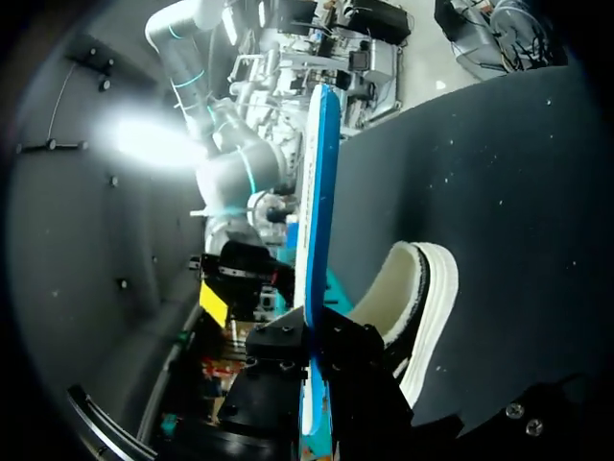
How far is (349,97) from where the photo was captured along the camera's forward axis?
2.452 meters

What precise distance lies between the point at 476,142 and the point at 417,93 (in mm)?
1536

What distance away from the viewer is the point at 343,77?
1722mm

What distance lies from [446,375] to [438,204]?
0.603 ft

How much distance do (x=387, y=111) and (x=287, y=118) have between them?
3.328m

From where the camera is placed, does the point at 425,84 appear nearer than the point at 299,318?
No

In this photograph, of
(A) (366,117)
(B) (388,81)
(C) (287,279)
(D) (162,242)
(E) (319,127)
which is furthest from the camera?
(D) (162,242)

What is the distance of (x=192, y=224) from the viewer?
4.279 meters

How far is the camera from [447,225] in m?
0.176

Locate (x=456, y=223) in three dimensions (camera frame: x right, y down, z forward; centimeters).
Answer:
(14.0, -1.3, 16.4)

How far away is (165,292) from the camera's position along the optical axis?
3125 millimetres

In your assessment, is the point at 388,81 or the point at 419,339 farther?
the point at 388,81

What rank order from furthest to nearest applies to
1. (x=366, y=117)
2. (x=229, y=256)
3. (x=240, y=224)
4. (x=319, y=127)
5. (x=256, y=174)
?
(x=366, y=117), (x=256, y=174), (x=240, y=224), (x=229, y=256), (x=319, y=127)

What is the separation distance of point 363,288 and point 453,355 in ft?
0.781

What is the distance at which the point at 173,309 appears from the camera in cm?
298.5

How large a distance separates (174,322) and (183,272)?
135.2cm

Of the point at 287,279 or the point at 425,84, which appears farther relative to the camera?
the point at 425,84

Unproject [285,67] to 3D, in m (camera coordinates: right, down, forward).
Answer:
(-0.282, -1.693, 1.500)

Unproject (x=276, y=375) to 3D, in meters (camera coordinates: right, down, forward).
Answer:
(-0.014, 0.052, 0.062)

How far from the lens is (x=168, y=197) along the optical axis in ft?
10.223

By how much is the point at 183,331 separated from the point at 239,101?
3909 mm

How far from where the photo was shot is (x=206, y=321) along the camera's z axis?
369.9cm

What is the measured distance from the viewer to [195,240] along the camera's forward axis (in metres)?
4.476
